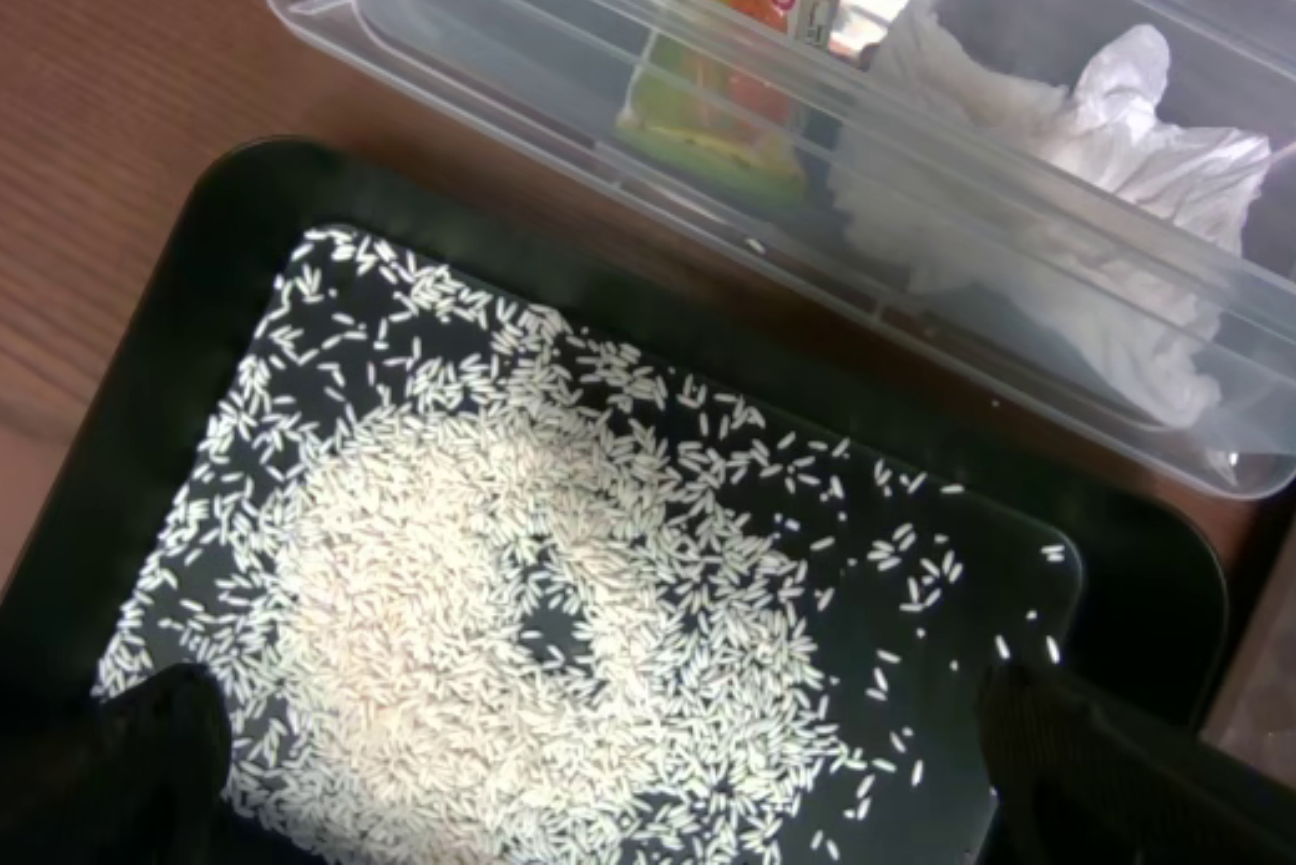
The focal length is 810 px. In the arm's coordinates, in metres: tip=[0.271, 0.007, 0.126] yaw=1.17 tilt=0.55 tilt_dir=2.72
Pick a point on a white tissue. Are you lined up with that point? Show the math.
White tissue: at (1185, 170)
Where the gripper would land: (584, 580)
Gap right in the image ≈ 0.151 m
Gap up in the image ≈ 0.106 m
Image right, in the arm's axes = (cos(yaw), sin(yaw)) = (cos(1.17), sin(1.17)) = (0.390, 0.921)
Image up, in the arm's axes = (-sin(yaw), cos(yaw)) = (-0.921, 0.390)
Move = gap right × image right + gap up × image up = 0.151 × (0.390, 0.921) + 0.106 × (-0.921, 0.390) = (-0.039, 0.180) m
Goal = tip + move = (0.271, 0.007) + (-0.039, 0.180) = (0.232, 0.187) m
Distance to move = √((-0.039)² + 0.180²) = 0.184 m
Lined up (within 0.02 m)? 0.184 ≥ 0.02, so no
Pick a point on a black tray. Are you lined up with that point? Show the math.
Black tray: at (282, 188)
Where the gripper would land: (584, 580)
Gap right in the image ≈ -0.082 m
Gap up in the image ≈ 0.106 m
Image right, in the arm's axes = (cos(yaw), sin(yaw)) = (cos(1.17), sin(1.17)) = (0.390, 0.921)
Image up, in the arm's axes = (-sin(yaw), cos(yaw)) = (-0.921, 0.390)
Move = gap right × image right + gap up × image up = -0.082 × (0.390, 0.921) + 0.106 × (-0.921, 0.390) = (-0.130, -0.034) m
Goal = tip + move = (0.271, 0.007) + (-0.130, -0.034) = (0.141, -0.027) m
Distance to move = √((-0.130)² + (-0.034)²) = 0.134 m
Lined up (within 0.02 m)? 0.134 ≥ 0.02, so no
